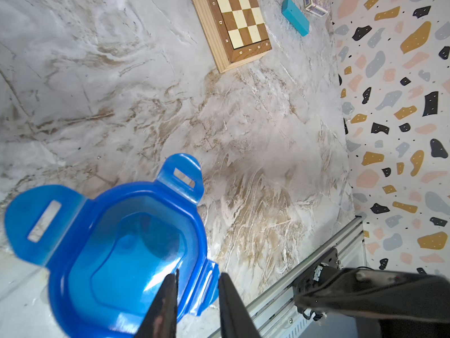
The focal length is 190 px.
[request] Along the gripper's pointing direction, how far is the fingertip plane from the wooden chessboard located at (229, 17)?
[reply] Approx. 31.5 cm
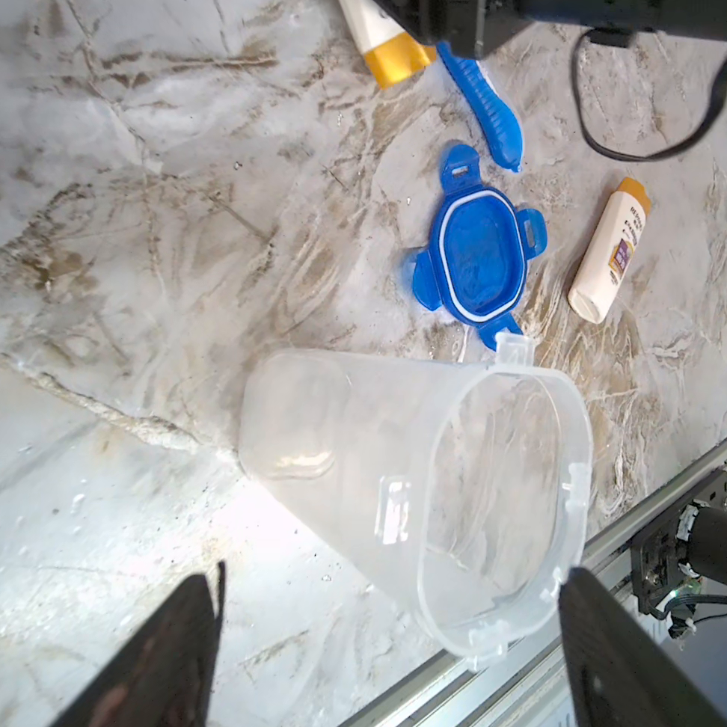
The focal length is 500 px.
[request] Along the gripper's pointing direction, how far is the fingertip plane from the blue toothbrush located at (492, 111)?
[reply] Approx. 27.8 cm
